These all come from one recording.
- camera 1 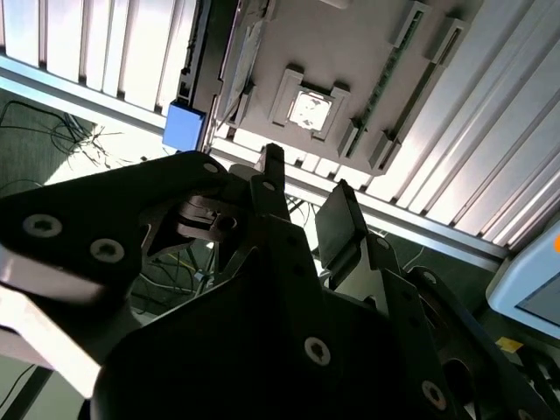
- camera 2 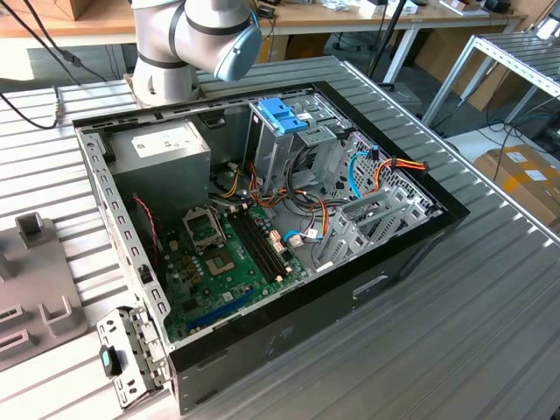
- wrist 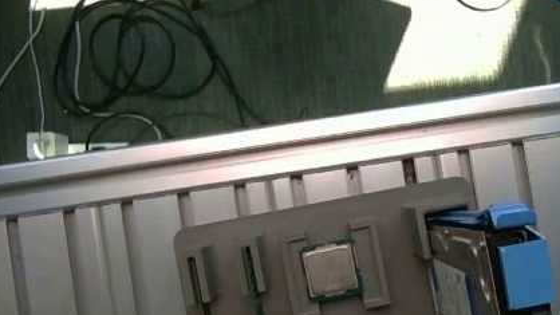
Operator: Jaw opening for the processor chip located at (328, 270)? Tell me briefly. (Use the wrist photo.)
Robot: The span of the processor chip located at (328, 270) from edge to edge is 35 mm.
